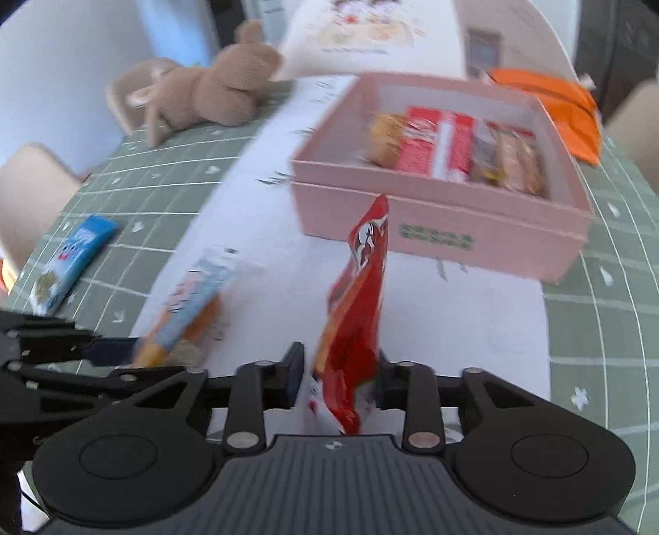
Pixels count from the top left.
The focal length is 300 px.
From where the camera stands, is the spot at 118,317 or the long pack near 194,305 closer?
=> The long pack near 194,305
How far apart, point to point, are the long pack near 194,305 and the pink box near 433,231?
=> 0.156 metres
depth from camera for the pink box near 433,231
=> 0.192 metres
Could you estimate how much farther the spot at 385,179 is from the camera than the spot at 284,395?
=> 0.085 metres
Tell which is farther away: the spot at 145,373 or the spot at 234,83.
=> The spot at 234,83
